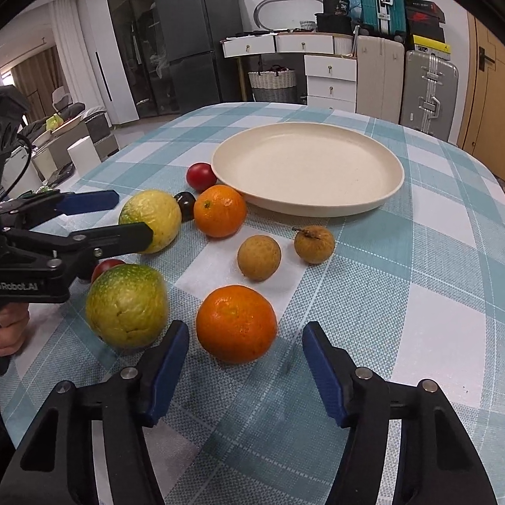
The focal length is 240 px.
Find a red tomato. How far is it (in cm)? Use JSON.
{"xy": [199, 176], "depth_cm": 21.5}
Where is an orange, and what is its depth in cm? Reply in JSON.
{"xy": [236, 321], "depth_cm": 10.5}
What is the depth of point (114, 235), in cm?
12.6
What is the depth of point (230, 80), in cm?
149.3
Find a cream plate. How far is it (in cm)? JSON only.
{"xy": [296, 169], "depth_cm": 23.4}
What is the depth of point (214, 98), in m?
1.599
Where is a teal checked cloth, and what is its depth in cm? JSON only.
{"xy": [428, 286], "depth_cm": 13.3}
